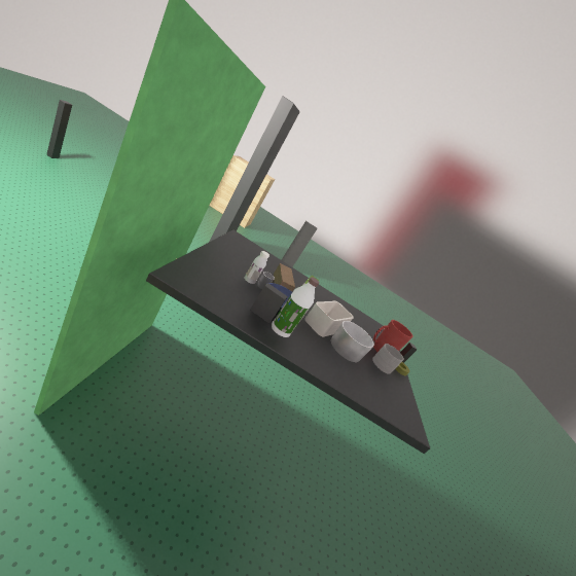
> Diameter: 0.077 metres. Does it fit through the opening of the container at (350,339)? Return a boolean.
true
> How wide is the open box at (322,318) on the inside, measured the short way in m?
0.086
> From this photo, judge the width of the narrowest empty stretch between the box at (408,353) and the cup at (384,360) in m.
0.085
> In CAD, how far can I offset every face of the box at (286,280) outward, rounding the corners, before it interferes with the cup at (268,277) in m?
0.033
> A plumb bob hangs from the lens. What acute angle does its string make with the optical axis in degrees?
68
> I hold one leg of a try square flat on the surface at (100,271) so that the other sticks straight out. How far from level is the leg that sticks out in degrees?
0
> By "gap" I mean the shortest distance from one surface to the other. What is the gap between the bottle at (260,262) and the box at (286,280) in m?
0.084
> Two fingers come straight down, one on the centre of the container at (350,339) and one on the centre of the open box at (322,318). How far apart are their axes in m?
0.120
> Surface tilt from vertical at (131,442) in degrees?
90
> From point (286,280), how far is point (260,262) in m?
0.137
